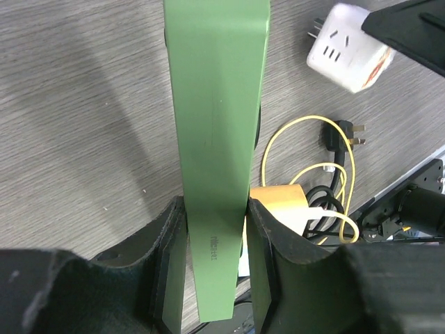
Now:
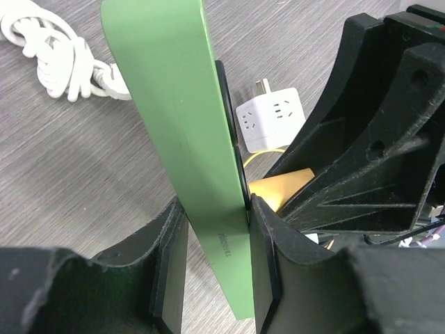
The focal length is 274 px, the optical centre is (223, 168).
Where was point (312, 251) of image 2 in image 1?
on the gripper
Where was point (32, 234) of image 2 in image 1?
[34, 110]
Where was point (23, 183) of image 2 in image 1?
[40, 40]
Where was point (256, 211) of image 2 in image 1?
on the gripper
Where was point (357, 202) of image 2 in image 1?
out of view
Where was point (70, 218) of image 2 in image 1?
[86, 108]
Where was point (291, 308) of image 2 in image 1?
on the gripper
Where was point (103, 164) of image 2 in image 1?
[144, 58]
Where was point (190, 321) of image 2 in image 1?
hidden
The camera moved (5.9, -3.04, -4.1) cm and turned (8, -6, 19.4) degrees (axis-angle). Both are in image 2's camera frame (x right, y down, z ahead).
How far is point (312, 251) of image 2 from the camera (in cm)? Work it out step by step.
Match in image 1: it moves with the camera, so can't triangulate
Depth ~ 7.4 cm
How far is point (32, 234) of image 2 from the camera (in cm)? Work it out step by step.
Match in image 1: (34, 110)
Lens distortion: small
Corrected for the turn = (34, 110) rotated by (-8, 6, -19.4) degrees = (72, 207)
Disparity in x = 72 - 32 = 40 px
Pixels from centre = 72 - 223 = -151 px
Depth = (focal length * move right - pixels from centre * move ahead) / disparity = (274 * 5.9 - (-151) * (-4.1)) / 40 = (1616.6 - 619.1) / 40 = 997.5 / 40 = 24.9 cm
